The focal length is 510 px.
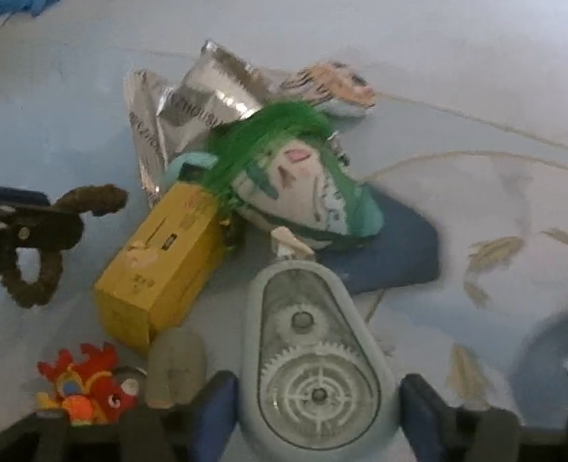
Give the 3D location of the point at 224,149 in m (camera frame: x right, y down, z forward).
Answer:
(-0.031, -0.042, 0.259)

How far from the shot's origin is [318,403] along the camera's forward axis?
5.29 inches

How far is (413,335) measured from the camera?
221mm

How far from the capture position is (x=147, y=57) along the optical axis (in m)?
0.408

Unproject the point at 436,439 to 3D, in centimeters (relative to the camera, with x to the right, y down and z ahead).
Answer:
(3.0, 4.2, 9.3)

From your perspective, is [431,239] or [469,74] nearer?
[431,239]

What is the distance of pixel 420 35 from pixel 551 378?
300mm

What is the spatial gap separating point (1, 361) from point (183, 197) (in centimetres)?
13.0

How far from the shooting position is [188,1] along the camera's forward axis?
47.6cm

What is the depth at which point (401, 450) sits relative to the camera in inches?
7.37

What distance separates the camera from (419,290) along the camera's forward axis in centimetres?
23.6

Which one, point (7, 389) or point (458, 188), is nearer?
point (7, 389)

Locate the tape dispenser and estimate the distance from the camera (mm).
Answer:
(317, 359), 144 mm

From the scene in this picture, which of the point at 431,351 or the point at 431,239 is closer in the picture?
the point at 431,351

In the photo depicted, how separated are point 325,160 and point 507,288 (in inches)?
4.29

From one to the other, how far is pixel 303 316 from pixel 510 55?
1.058ft

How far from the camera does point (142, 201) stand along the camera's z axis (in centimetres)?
29.3

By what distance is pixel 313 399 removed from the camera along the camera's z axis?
0.444ft
